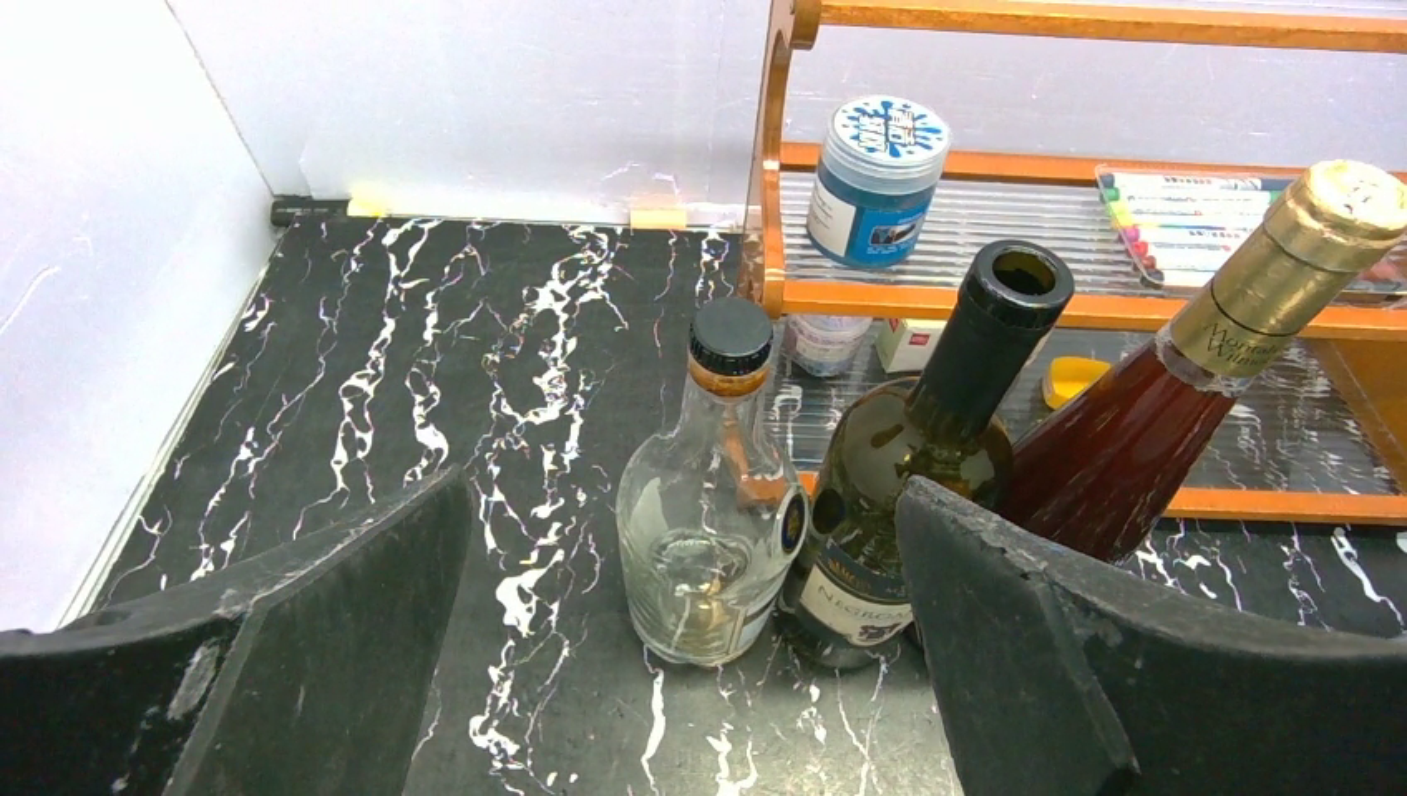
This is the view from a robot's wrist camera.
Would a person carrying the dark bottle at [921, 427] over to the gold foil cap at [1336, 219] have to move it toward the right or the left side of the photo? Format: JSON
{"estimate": "right"}

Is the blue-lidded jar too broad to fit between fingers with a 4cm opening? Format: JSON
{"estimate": true}

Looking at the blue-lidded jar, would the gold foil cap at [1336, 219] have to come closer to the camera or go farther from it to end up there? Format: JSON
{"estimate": "farther"}

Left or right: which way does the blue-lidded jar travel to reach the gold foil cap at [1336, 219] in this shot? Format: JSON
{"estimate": "right"}

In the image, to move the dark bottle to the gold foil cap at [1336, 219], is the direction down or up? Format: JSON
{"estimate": "up"}

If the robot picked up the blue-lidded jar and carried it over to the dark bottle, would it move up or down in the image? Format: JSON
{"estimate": "down"}

